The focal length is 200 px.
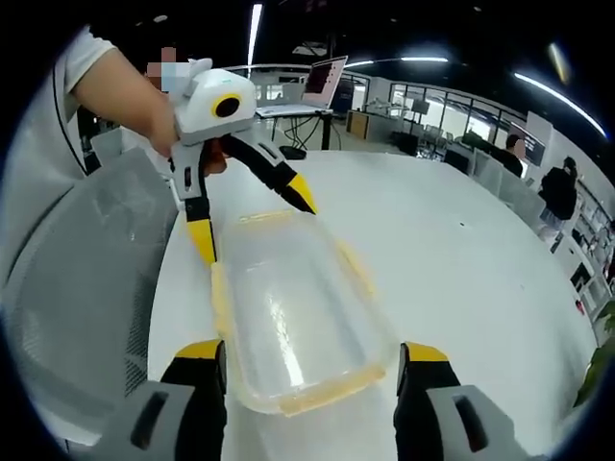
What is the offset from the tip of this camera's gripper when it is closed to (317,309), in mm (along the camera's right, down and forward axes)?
(-2, 9, 68)

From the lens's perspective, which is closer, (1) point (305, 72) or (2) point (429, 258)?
(2) point (429, 258)

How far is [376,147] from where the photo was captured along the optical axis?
379.5 cm

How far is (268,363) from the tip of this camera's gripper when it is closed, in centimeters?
6.8

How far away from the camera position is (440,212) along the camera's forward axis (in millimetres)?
405

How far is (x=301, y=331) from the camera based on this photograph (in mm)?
180

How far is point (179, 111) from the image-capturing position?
0.123 metres

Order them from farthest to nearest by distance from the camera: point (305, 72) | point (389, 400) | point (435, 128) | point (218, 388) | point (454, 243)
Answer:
1. point (305, 72)
2. point (435, 128)
3. point (454, 243)
4. point (389, 400)
5. point (218, 388)

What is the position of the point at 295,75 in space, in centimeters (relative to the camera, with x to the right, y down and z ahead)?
(-37.5, -483.8, 423.7)

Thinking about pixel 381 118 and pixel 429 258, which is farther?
pixel 381 118

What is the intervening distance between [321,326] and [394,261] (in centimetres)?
15.3

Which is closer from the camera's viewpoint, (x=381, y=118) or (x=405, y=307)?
(x=405, y=307)

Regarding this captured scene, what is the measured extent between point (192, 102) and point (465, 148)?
4.442 meters

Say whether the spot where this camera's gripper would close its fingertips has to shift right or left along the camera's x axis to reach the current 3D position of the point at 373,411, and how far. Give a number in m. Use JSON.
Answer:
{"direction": "right", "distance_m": 0.046}

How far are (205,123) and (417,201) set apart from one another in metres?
0.460

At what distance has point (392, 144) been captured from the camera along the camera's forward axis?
4214mm

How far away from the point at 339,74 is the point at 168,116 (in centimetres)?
66.3

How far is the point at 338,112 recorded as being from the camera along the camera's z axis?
459.0cm

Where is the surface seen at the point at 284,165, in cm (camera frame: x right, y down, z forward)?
(-2.6, -8.8, 21.0)

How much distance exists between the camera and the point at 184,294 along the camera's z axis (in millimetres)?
208

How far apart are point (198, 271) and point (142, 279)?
3.78 inches

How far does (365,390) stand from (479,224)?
19.88 inches

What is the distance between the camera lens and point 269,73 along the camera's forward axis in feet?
13.369

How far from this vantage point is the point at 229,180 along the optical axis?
44.7 centimetres

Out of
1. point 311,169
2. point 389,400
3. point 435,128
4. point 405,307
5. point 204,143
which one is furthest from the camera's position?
point 435,128

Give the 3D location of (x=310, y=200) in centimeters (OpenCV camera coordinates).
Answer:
(0.2, -5.1, 22.3)

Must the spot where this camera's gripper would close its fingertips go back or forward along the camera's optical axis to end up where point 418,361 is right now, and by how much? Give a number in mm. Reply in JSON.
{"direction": "back", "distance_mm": 50}
